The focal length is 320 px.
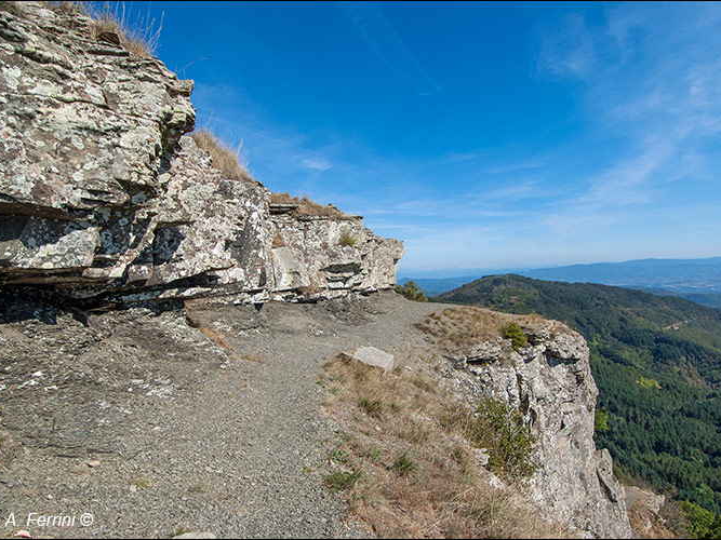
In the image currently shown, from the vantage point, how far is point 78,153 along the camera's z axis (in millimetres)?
5099

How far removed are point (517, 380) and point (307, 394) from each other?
14.6 meters

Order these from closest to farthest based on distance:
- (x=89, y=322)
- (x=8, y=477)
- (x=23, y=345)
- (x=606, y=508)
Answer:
(x=8, y=477), (x=23, y=345), (x=89, y=322), (x=606, y=508)

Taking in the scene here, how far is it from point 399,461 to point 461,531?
5.44 feet

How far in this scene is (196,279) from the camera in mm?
9641

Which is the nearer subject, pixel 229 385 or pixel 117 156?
pixel 117 156

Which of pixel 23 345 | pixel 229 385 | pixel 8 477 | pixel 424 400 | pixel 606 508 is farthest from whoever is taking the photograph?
pixel 606 508

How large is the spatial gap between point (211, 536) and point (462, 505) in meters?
3.18

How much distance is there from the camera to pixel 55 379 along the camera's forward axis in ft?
17.2

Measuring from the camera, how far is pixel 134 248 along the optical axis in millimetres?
6838

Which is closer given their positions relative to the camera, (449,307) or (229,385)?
(229,385)

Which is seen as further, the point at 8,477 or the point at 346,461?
the point at 346,461

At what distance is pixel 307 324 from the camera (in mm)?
15003

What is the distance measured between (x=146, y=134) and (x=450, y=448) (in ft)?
28.6

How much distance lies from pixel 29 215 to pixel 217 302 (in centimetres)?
677

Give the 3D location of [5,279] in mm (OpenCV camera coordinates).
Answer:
(-5551, 146, 5035)

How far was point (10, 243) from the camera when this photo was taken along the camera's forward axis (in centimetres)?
465

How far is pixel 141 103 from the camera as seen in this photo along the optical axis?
6176 millimetres

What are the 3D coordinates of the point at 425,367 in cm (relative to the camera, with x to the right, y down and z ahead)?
(313, 472, 1562)

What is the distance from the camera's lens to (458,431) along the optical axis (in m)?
8.93

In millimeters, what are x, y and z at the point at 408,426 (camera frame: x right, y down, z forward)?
(1125, 3687, 7652)

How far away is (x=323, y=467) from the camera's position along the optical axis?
5.26m

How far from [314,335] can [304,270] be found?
3.81 m
